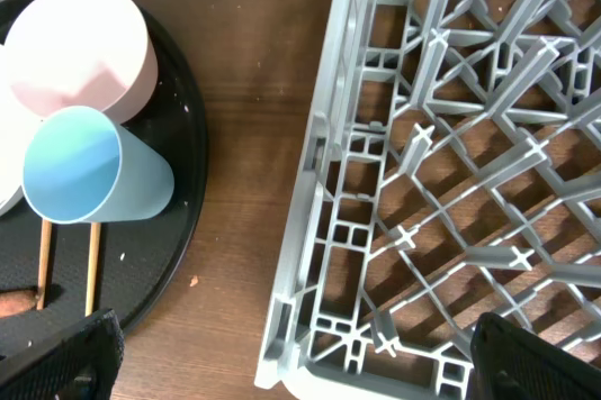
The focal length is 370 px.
- I need the grey rack at [546, 63] lined up with the gripper without moving the gripper. Should I move it left or right, as it appears in the image? Answer in JSON.
- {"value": "left"}
- Which way across the photo must the bowl at [78, 45] be dragged so that it reaches the grey rack at [546, 63]? Answer right or left. Answer in JSON.
- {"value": "right"}
- which way vertically in the image should the gripper go to move toward the bowl at [78, 45], down or up? Answer in JSON.
- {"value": "up"}
- The bowl at [78, 45] stays put while the grey rack at [546, 63] is moved to it. Is that move closer to the camera or farther from the camera? Answer in JSON.
- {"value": "farther"}
